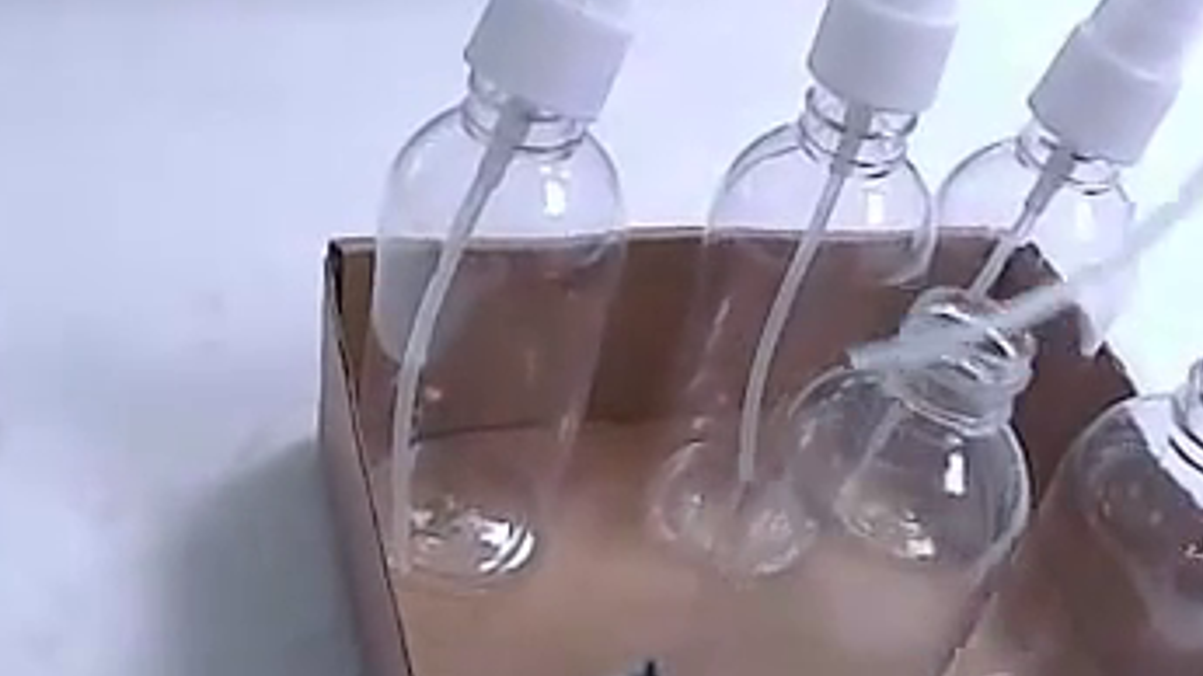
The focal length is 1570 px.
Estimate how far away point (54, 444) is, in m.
0.333
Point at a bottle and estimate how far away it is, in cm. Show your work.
Position in the image: (503, 214)
Edges: (387, 179), (620, 218)
Size in pixels = √((620 − 387)² + (218 − 179)²) = 236 px
Actual size ≈ 4.1 cm
Distance = focal length × actual size / size in pixels = 1570 × 4.1 / 236 = 27.3 cm
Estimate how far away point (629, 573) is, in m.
0.340
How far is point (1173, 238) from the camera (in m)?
0.492
